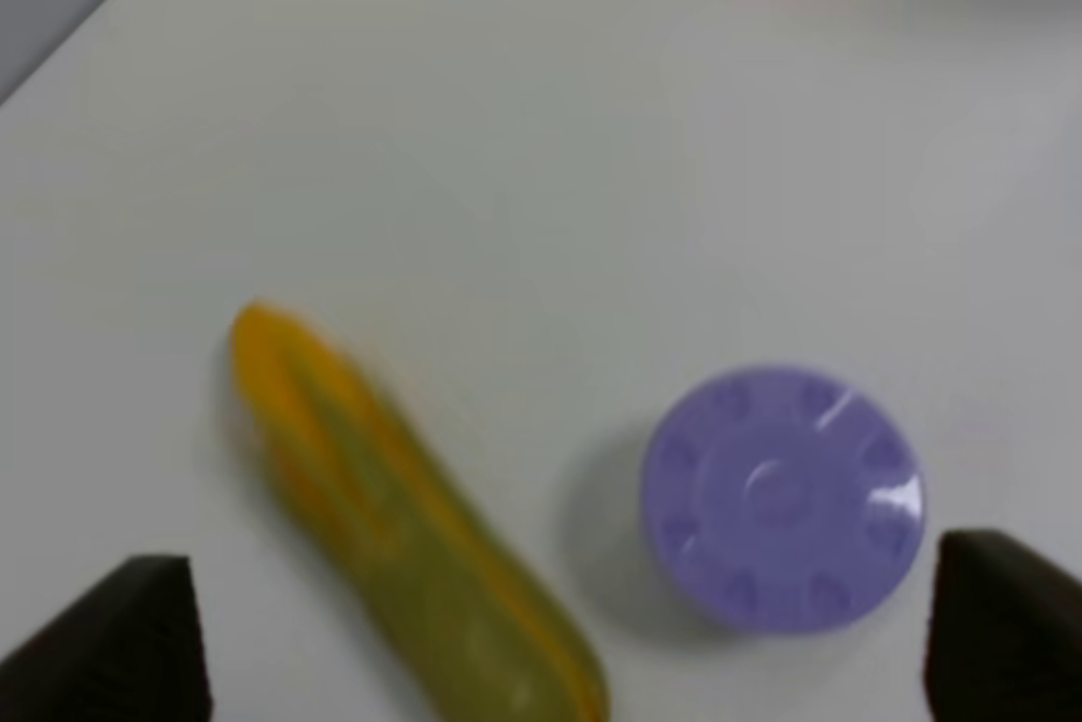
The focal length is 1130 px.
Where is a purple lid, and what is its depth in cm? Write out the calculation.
Position in the image: (780, 484)
Edges: (642, 499), (922, 499)
Size in pixels = 922 - 642 = 280 px
True size ≈ 6.8 cm
Depth = focal length * true size / size in pixels = 1130 * 6.8 / 280 = 27.4 cm
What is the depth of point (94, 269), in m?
0.42
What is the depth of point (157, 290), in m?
0.41
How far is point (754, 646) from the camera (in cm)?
33.7
